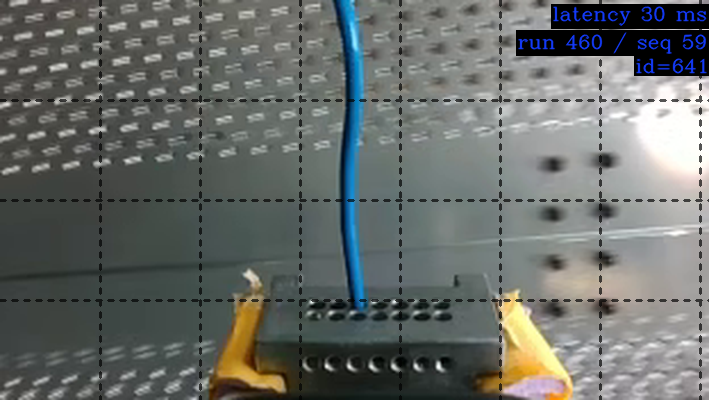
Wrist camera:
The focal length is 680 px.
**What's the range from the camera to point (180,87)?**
424 mm

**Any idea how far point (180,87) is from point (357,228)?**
139 mm

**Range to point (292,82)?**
420 mm

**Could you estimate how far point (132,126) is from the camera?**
431 mm

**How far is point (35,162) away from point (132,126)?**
67 mm

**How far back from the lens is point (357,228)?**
427 mm

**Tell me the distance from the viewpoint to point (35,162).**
438 mm

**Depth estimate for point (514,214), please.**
418 mm

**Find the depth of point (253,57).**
419 mm

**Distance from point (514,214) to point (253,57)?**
186 mm

